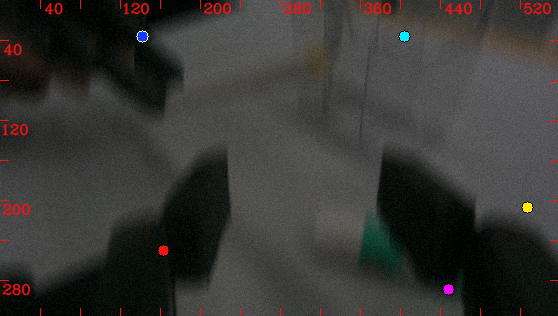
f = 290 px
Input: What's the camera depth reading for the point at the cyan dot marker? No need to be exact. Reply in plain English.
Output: That's 19 cm.
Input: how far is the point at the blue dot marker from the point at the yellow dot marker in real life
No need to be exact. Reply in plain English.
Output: It comes to 27 cm.
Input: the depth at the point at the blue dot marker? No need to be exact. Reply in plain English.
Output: Depth: 19 cm.
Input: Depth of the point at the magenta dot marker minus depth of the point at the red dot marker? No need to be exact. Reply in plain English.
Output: The point at the magenta dot marker is 9 cm farther back.
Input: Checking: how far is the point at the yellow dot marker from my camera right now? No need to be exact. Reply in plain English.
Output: Roughly 17 cm.
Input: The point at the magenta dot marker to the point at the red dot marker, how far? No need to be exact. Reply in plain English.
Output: Just about 15 cm.
